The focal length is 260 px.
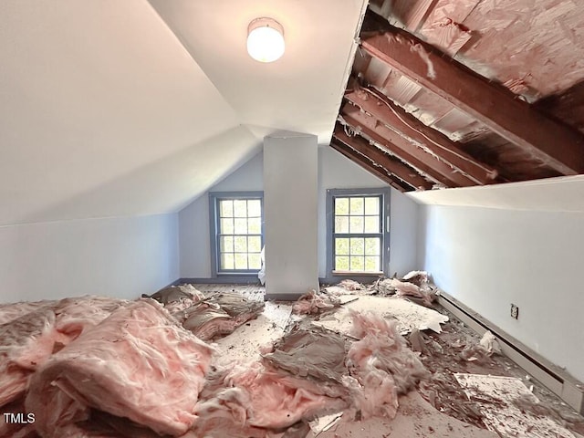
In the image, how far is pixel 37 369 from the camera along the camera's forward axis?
1156 millimetres

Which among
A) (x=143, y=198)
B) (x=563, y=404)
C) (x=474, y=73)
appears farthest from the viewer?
(x=143, y=198)

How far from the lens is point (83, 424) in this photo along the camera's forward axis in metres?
1.16

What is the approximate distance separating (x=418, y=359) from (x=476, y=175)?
1450mm

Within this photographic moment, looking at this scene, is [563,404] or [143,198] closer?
[563,404]

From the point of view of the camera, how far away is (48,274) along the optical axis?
2180mm

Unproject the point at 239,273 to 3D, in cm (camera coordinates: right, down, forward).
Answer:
(-87, 90, 436)

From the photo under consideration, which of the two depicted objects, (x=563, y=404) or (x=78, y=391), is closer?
(x=78, y=391)

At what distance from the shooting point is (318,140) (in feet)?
11.7

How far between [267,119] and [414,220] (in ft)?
9.53

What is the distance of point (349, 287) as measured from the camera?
154 inches

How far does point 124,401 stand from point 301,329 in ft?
4.86

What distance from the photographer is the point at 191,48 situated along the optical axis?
143 cm

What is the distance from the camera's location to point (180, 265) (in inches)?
174

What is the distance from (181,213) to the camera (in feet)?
14.4

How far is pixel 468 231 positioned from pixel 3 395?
3655mm

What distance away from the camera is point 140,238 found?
11.1 feet

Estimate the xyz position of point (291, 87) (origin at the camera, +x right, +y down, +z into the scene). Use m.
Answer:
(0.00, -0.95, 1.90)

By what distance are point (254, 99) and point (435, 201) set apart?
2627mm

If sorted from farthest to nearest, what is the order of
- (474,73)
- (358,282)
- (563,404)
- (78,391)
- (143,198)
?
(358,282) → (143,198) → (563,404) → (474,73) → (78,391)

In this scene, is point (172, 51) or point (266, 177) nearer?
point (172, 51)

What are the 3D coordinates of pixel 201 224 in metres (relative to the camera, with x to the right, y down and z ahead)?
(-1.51, 0.10, 4.39)

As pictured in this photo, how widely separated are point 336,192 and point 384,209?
82 cm
